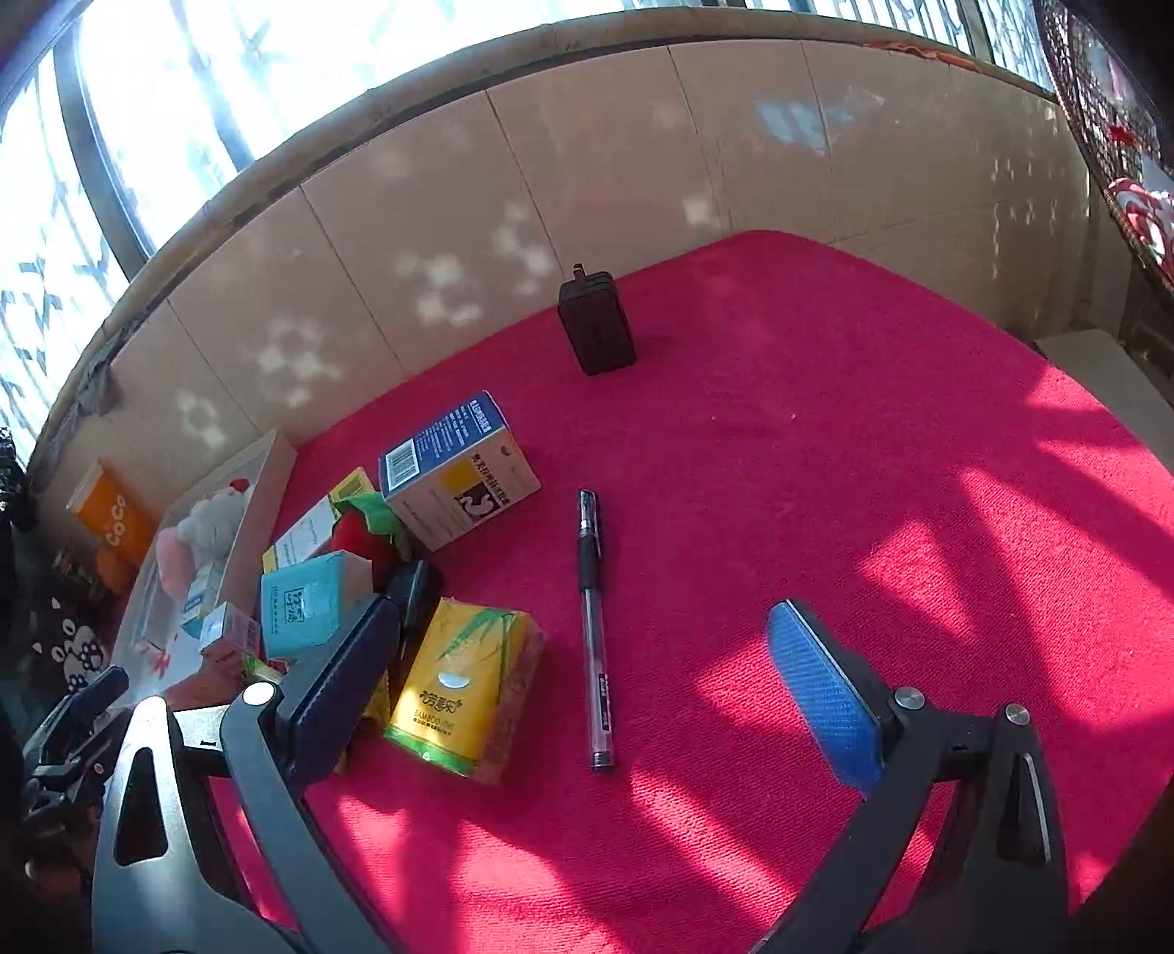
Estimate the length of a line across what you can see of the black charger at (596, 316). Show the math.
Real size ≈ 4.3 cm
Endpoints: (564, 328), (622, 308)
Apparent size = √((622 - 564)² + (328 - 308)²) = 61 px
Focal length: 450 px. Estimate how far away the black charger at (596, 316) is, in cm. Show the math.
Depth = focal length × real size / apparent size = 450 × 4.3 / 61 = 31.7 cm
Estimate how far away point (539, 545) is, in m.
0.241
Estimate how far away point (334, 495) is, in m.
0.309
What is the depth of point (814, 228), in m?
0.472
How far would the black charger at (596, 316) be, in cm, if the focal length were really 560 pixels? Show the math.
Depth = focal length × real size / apparent size = 560 × 4.3 / 61 = 39.5 cm
